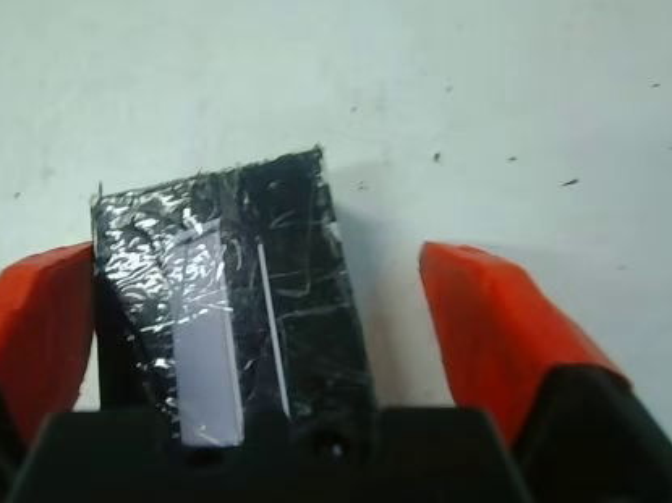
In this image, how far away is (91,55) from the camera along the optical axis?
0.16 m

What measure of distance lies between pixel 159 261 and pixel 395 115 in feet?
0.26

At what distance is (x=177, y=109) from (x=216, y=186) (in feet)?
0.17

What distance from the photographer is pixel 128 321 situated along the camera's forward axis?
0.10 metres

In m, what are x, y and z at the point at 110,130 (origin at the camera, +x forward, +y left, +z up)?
(0.147, 0.069, 0.038)

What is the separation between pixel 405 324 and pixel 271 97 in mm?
78

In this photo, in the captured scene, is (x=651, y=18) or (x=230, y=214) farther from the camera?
(x=651, y=18)

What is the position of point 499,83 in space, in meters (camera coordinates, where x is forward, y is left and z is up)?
(0.147, -0.044, 0.046)

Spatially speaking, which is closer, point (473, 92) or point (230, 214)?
point (230, 214)

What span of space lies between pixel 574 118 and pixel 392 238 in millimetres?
58

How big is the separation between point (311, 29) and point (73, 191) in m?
0.09

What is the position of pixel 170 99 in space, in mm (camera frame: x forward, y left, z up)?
(150, 51, 47)

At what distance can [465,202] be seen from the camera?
0.13m

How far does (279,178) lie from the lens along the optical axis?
0.11m

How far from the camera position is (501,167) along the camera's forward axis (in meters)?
0.14

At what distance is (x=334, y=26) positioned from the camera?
6.23 inches

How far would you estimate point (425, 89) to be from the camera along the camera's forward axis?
14.8 centimetres

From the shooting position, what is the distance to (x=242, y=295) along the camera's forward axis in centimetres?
10.0

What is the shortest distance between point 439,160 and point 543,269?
39mm

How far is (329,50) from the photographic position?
0.15m
